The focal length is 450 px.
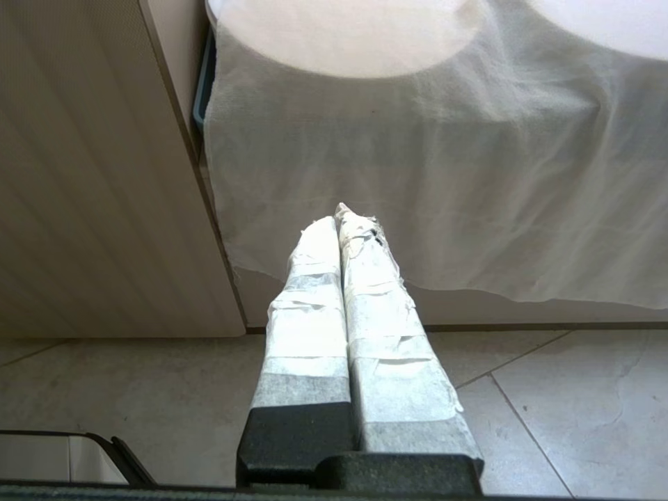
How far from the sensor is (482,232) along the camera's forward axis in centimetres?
46.1

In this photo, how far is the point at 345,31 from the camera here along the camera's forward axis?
0.361 meters

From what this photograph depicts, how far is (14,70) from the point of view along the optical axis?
10.68 inches

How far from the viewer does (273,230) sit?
438 mm

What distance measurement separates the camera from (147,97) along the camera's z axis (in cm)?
29.8

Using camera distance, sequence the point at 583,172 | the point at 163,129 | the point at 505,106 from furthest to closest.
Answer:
the point at 583,172 → the point at 505,106 → the point at 163,129

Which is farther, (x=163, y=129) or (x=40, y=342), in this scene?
(x=40, y=342)

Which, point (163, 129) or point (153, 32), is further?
point (163, 129)

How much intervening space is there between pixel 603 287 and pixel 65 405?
76.8 centimetres

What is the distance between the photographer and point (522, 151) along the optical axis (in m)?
0.377

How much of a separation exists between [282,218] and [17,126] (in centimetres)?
22.6

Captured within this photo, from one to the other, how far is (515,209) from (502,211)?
12mm

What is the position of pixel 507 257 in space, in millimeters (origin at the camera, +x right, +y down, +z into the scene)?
(188, 8, 501)

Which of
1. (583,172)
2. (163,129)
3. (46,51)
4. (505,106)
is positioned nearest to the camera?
(46,51)

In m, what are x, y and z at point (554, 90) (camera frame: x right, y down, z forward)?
(0.178, -0.129, 0.372)

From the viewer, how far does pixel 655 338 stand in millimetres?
743

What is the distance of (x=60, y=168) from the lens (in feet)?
1.147

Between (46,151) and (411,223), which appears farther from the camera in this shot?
(411,223)

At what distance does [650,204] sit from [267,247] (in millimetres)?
373

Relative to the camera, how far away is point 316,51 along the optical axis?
1.128 feet

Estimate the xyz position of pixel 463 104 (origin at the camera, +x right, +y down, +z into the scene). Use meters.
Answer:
(0.099, -0.113, 0.352)

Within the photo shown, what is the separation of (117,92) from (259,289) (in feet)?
1.046

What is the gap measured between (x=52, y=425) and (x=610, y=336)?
881mm
